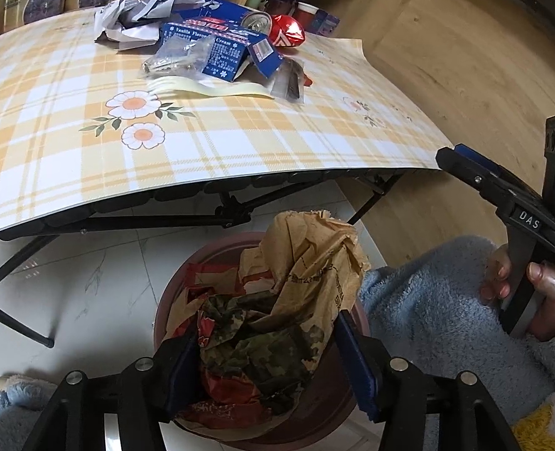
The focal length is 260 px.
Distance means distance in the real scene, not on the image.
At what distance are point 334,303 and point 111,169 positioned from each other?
123 millimetres

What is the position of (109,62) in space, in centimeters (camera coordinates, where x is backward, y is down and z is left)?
(-16.1, -15.6, 15.2)

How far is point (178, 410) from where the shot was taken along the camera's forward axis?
0.059m

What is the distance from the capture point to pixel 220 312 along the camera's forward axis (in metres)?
0.095

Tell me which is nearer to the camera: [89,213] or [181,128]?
[89,213]

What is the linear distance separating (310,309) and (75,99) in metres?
0.202

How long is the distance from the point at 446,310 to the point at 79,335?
2.181ft

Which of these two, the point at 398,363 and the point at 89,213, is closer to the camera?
the point at 398,363

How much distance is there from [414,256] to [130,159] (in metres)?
0.907

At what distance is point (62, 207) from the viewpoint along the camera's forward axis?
0.283 feet

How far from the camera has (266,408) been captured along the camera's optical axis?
0.081 m

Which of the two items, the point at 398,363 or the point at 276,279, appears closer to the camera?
the point at 398,363

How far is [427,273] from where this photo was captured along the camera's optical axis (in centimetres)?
30.0

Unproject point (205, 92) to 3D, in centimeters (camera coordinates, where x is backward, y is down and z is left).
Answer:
(-17.4, -10.4, 5.4)

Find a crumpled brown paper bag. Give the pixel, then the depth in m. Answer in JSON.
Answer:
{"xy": [310, 270], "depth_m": 0.100}

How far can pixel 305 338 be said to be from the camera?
0.289 feet

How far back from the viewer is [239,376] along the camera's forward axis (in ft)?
0.268

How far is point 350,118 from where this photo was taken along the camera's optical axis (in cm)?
26.3

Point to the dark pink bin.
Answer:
(173, 300)
